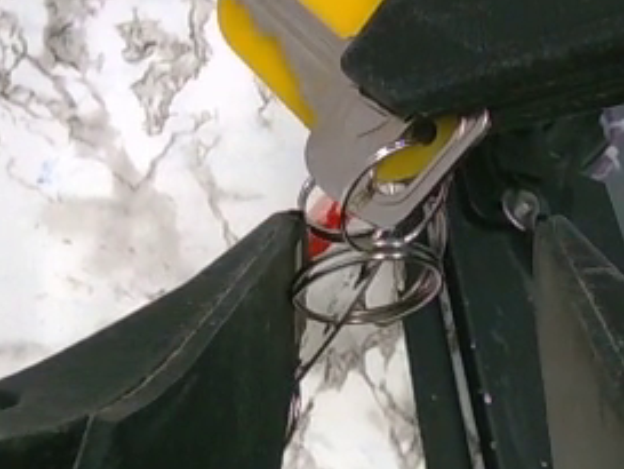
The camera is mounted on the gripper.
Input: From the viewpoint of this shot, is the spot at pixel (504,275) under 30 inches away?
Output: Yep
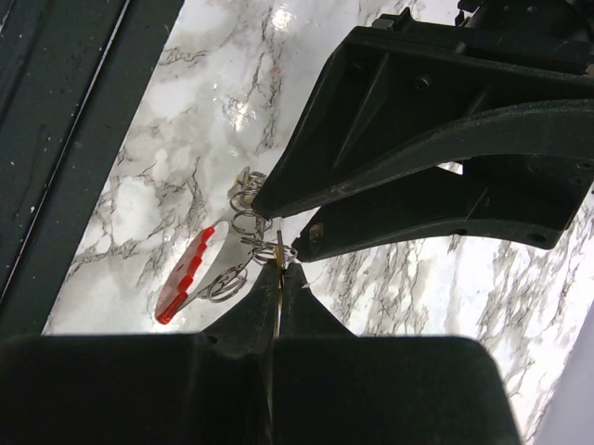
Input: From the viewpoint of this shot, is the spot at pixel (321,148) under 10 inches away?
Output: Yep
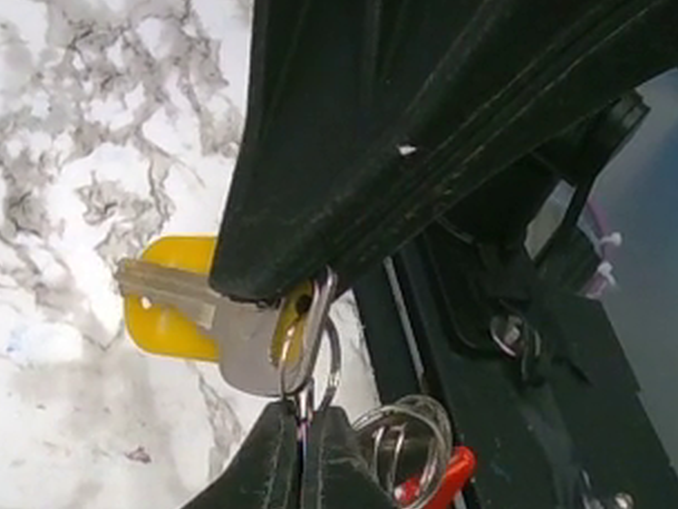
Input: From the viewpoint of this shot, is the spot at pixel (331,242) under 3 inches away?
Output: Nope
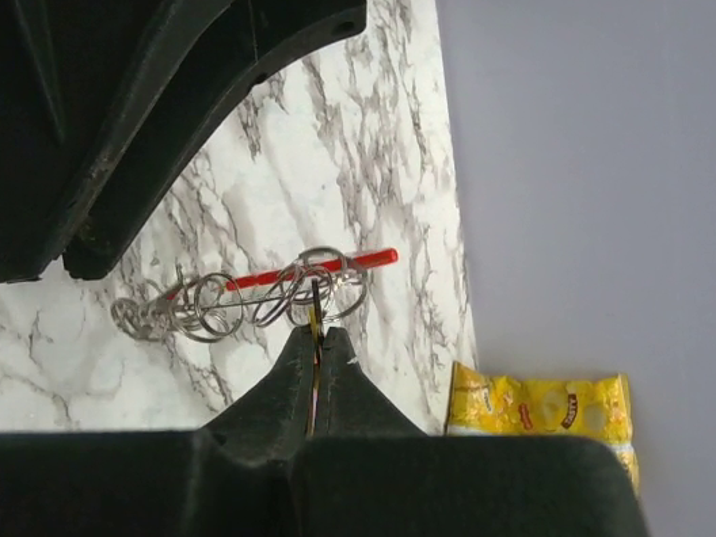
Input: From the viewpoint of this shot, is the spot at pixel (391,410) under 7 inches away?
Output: Yep
